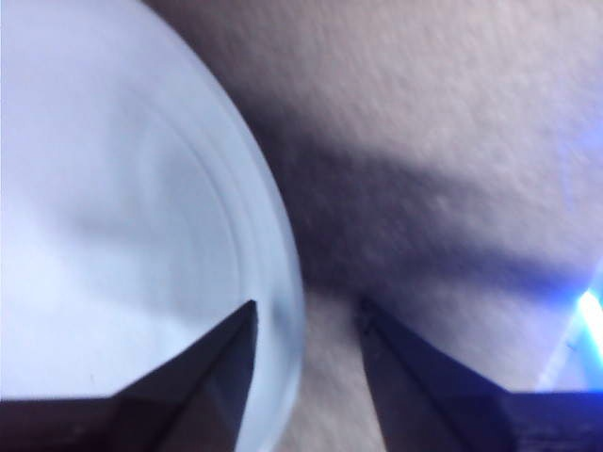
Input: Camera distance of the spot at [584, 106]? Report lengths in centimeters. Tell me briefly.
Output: The distance from the camera to the spot at [584, 106] is 10.2 cm.
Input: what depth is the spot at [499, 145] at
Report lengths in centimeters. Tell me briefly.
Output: In camera coordinates, the spot at [499, 145] has a depth of 11.0 cm.
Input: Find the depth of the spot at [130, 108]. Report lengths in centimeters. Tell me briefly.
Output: The spot at [130, 108] appears at a camera distance of 13.1 cm.
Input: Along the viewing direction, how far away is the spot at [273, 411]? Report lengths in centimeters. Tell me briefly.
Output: In camera coordinates, the spot at [273, 411] has a depth of 7.8 cm.
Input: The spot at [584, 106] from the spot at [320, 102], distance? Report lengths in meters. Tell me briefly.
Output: As the crow flies, the spot at [584, 106] to the spot at [320, 102] is 0.065 m.
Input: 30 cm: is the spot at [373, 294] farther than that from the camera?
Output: no
